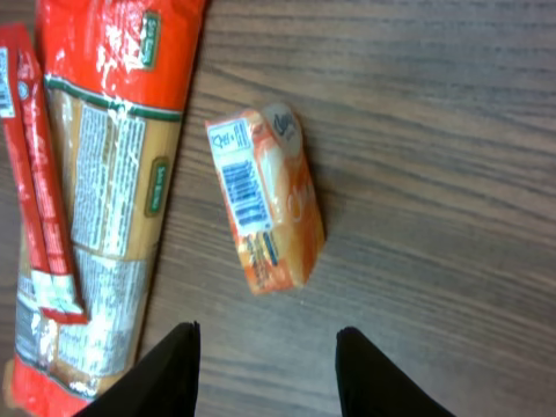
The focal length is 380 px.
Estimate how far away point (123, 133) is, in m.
0.179
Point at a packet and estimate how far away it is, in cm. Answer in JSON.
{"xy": [255, 138], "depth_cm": 14.0}
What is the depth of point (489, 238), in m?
0.175
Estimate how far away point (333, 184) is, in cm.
18.9
